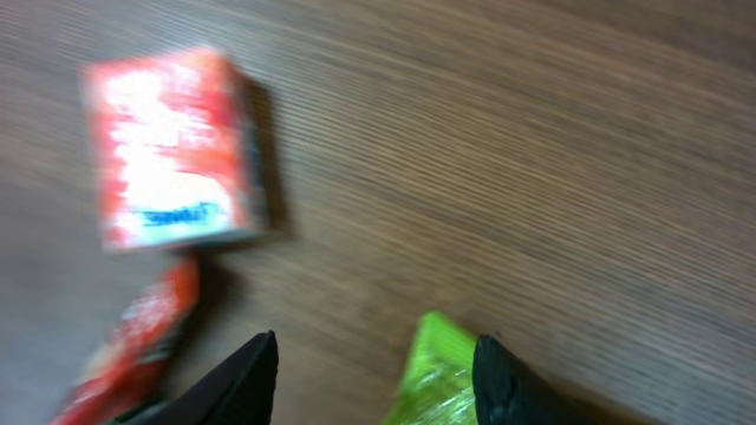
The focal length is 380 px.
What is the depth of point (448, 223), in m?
0.158
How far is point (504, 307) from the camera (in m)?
0.154
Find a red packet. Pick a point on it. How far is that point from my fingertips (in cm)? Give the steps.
Where the fingertips would meet: at (373, 351), depth ≈ 9.5 cm
Red packet: at (169, 124), depth ≈ 14.0 cm
Forward = object depth − fingertip depth = 14.0 − 9.5 = 4.5 cm
Right of the fingertips ≈ -7.5 cm
Down from the fingertips ≈ -6.7 cm
Distance = √(forward² + right² + down²) = √(4.5² + (-7.5)² + (-6.7)²) = 11.0 cm
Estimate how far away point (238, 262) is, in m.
0.165
